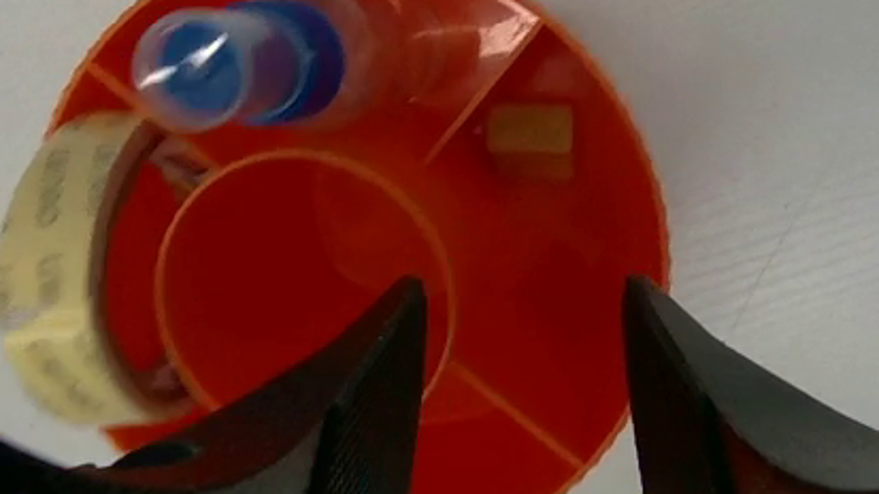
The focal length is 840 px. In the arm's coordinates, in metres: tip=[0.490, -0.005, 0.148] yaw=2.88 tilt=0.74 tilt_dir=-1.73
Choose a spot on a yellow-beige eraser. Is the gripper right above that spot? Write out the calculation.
Yellow-beige eraser: at (54, 235)
Where the gripper would land: (554, 202)
Gap right in the image ≈ -0.092 m
Gap up in the image ≈ 0.004 m
Image right, in the arm's axes = (cos(yaw), sin(yaw)) = (cos(2.88), sin(2.88)) = (-0.966, 0.259)
Image up, in the arm's axes = (-sin(yaw), cos(yaw)) = (-0.259, -0.966)
Move = gap right × image right + gap up × image up = -0.092 × (-0.966, 0.259) + 0.004 × (-0.259, -0.966) = (0.088, -0.028) m
Target = tip + move = (0.490, -0.005) + (0.088, -0.028) = (0.578, -0.033) m
Distance to move = √(0.088² + (-0.028)²) = 0.092 m
Lined up (within 0.02 m)? 0.092 ≥ 0.02, so no
